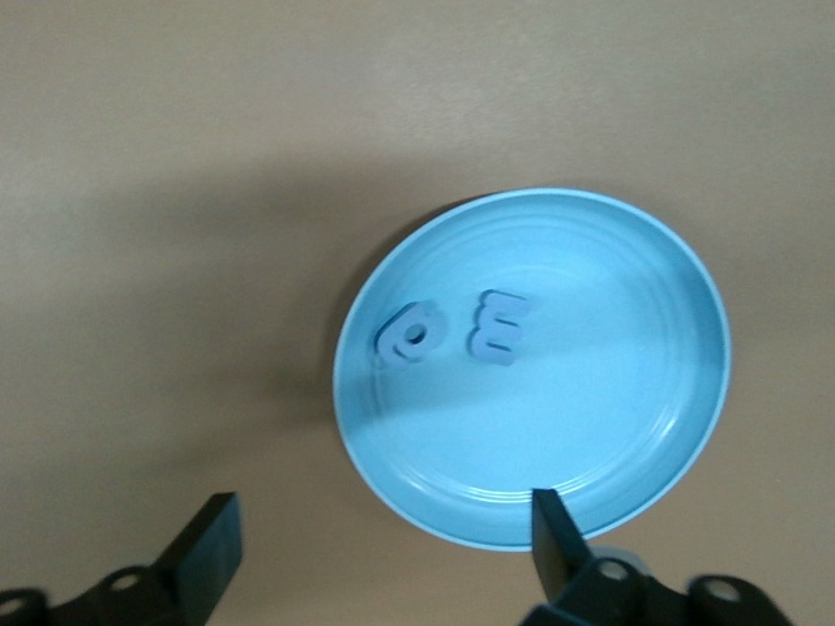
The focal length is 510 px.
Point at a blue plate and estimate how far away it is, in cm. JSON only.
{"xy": [538, 342], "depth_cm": 26.4}
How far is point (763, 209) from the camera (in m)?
0.250
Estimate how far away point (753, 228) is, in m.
0.253
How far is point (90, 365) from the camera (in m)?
0.264
